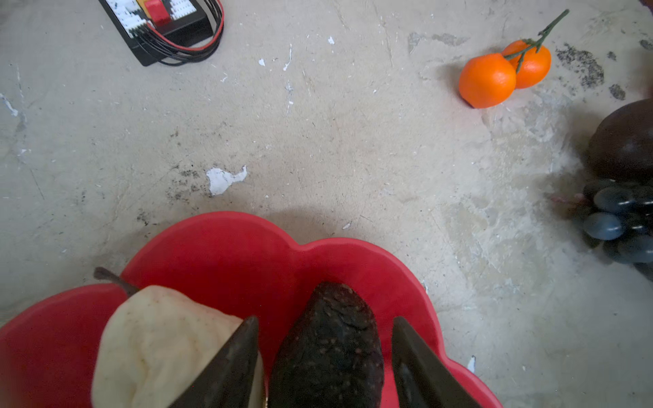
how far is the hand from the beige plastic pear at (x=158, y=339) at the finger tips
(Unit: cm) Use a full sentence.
The Euclidean distance from the gripper fingertips to the beige plastic pear at (x=158, y=339) is 6.5 centimetres.
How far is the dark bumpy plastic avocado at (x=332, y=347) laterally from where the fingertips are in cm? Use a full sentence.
Laterally, the dark bumpy plastic avocado at (x=332, y=347) lies away from the gripper tips by 0.4 centimetres to the right.
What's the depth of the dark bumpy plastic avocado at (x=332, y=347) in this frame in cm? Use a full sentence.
The estimated depth of the dark bumpy plastic avocado at (x=332, y=347) from the camera is 10.3 centimetres.
